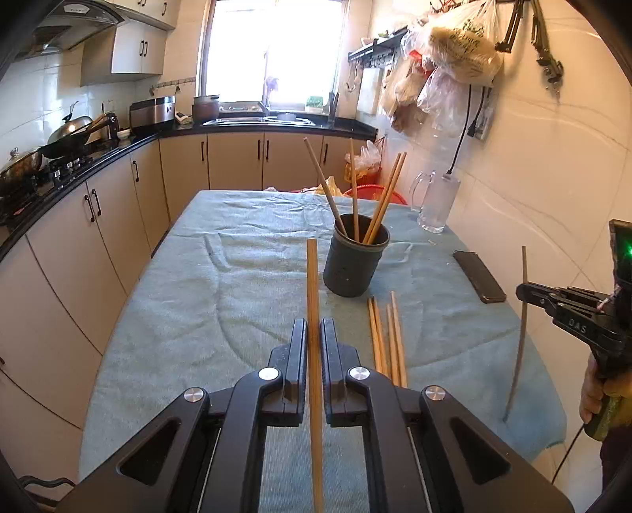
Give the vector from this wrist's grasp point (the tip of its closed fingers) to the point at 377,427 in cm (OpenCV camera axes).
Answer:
(1.7, 0.8, -7.9)

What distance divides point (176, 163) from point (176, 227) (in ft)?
4.119

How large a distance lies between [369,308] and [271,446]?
0.238 metres

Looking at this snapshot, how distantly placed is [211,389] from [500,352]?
0.431 meters

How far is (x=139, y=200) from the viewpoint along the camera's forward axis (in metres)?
1.130

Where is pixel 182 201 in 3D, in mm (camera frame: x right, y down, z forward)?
(-951, -447, 1537)

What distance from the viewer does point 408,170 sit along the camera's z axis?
1.051 meters

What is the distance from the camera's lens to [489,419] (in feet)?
0.684

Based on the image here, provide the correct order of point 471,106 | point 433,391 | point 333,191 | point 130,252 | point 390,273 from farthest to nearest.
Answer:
point 130,252 > point 333,191 > point 471,106 > point 390,273 > point 433,391

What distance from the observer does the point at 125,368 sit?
0.208 metres

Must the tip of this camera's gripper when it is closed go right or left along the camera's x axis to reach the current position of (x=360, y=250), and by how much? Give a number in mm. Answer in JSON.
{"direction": "right", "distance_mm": 60}

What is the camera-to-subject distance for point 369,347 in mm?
301

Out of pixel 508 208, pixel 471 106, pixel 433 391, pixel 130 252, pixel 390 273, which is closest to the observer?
pixel 433 391

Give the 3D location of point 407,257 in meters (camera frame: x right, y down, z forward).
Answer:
(0.194, -0.013, 0.480)

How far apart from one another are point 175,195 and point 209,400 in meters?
1.805

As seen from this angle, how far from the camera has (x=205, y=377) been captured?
23.4 cm

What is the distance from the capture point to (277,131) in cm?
133.8

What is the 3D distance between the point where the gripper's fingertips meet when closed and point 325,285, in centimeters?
25.3

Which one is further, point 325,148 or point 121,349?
point 325,148

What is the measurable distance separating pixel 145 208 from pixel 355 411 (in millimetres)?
1619

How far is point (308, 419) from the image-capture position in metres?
0.216

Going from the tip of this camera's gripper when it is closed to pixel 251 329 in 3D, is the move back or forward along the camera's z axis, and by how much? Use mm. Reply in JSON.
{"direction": "forward", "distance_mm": 168}

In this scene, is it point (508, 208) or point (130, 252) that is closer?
point (508, 208)

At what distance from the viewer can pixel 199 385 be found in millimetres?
224

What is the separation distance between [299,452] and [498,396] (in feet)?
0.934

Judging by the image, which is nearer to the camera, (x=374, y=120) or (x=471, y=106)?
(x=471, y=106)

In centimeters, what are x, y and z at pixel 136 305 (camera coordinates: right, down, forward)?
(-26.1, 6.2, 28.4)
